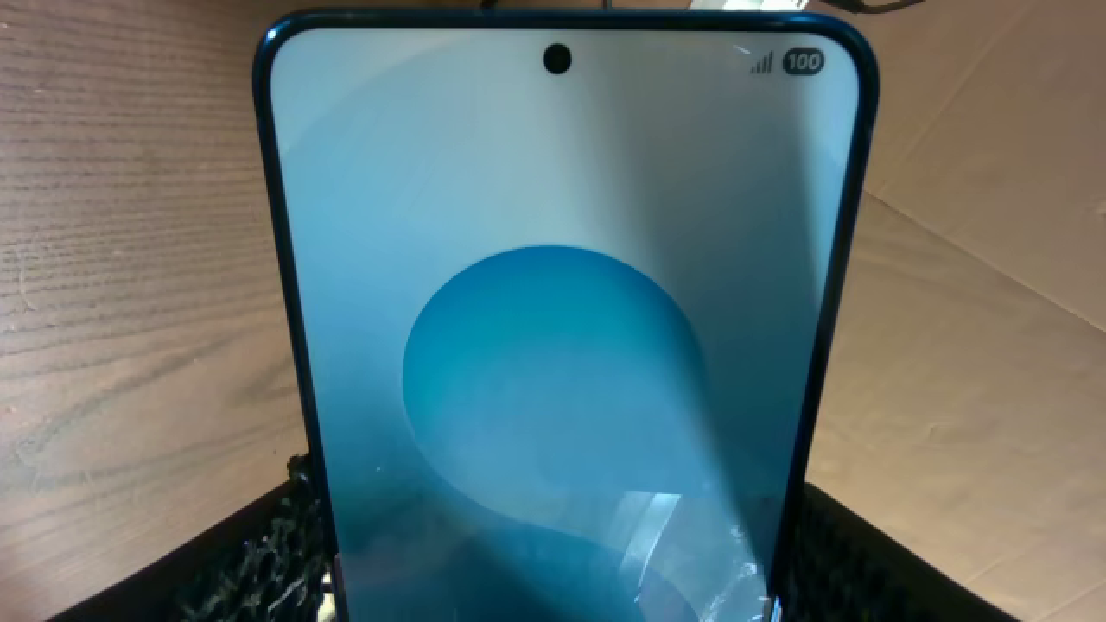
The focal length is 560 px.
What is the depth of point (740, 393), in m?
0.075
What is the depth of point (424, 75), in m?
0.063
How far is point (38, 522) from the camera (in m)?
0.236
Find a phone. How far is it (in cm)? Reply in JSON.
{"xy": [565, 178], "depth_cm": 6.7}
